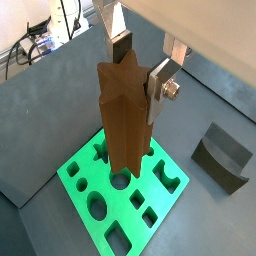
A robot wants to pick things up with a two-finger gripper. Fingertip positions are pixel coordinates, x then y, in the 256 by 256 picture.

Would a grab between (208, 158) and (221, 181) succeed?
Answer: No

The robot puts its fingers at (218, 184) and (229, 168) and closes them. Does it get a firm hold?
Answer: Yes

